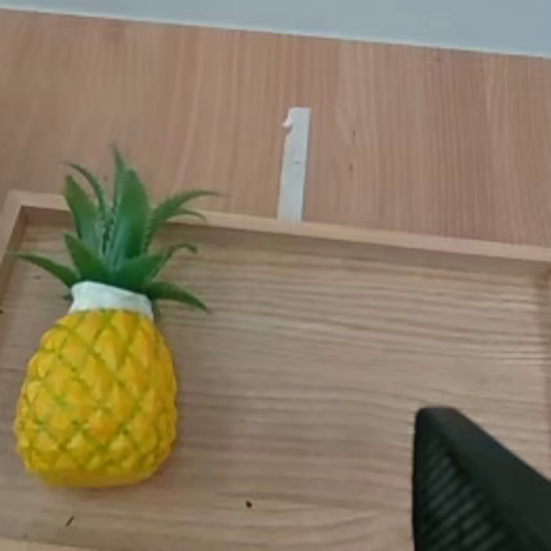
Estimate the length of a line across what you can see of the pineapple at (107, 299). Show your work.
Real span ≈ 12.7 cm
Endpoints: (97, 487), (116, 151)
Apparent span = √((116 - 97)² + (487 - 151)²) = 337 px
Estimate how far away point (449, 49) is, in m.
0.472
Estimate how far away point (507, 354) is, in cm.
35.3
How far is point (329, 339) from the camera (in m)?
0.353
